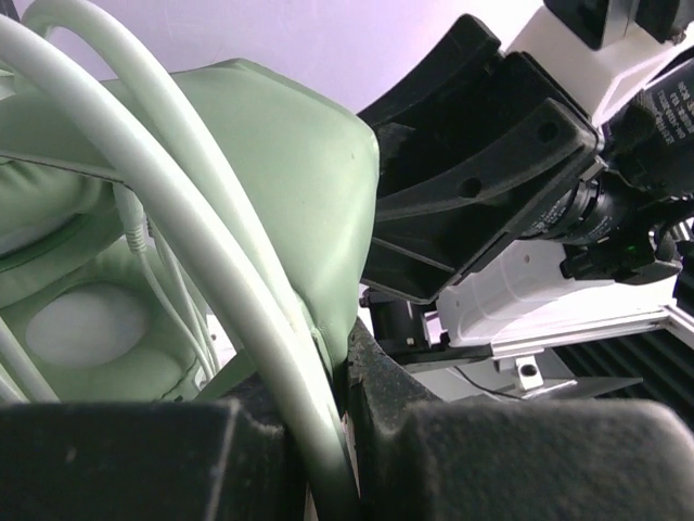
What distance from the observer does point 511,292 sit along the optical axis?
1.302ft

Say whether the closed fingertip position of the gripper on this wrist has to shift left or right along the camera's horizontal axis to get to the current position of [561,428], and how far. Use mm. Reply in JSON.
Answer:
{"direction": "right", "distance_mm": 19}

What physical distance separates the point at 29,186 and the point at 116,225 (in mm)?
39

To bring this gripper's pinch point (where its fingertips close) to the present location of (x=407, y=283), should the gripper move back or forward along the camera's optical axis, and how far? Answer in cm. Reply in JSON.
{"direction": "forward", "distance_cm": 7.2}

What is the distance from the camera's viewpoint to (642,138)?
226 millimetres

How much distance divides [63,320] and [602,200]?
10.16 inches

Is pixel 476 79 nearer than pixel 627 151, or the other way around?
pixel 476 79

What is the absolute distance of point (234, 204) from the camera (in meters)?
0.08

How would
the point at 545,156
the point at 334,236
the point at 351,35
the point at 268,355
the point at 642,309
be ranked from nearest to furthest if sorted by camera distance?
the point at 268,355 → the point at 334,236 → the point at 545,156 → the point at 351,35 → the point at 642,309

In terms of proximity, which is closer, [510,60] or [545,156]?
[545,156]

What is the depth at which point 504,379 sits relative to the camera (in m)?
0.86

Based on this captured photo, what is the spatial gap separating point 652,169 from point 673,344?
9.433ft

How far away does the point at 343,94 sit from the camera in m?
0.64

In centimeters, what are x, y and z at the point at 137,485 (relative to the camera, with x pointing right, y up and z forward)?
(-1.4, -1.5, 3.0)

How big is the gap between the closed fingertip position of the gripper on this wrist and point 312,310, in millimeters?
58

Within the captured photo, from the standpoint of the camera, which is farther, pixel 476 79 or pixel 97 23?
pixel 476 79

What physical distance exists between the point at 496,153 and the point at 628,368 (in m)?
3.32

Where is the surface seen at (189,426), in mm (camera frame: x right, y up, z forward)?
(-11, -12, 33)

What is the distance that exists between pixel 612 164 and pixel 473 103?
8.9 centimetres

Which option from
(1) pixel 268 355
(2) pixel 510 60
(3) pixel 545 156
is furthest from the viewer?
(2) pixel 510 60

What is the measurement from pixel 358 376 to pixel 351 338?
0.03m

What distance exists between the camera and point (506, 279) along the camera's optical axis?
40.0cm

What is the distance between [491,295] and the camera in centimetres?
42.0

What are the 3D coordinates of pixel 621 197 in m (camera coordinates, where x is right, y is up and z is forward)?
(0.151, 0.035, 0.257)

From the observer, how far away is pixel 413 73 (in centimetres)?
21.2

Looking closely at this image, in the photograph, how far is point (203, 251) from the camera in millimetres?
67

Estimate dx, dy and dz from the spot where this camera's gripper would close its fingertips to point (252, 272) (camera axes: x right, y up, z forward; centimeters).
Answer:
(-1.0, 1.7, -8.0)
